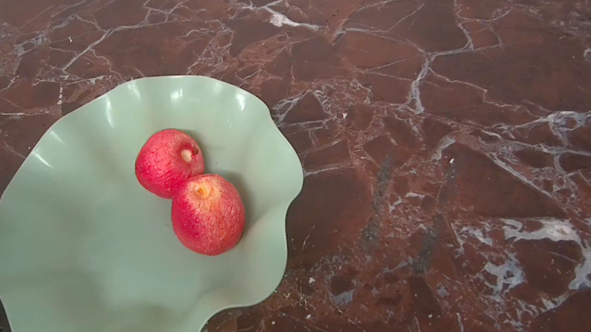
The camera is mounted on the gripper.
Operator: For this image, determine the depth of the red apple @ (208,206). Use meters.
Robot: 0.275 meters
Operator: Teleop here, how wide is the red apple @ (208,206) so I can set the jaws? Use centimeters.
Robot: 5.4 centimeters
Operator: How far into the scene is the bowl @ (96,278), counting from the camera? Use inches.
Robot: 11.9 inches
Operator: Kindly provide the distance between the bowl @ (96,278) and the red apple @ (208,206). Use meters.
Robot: 0.112 meters
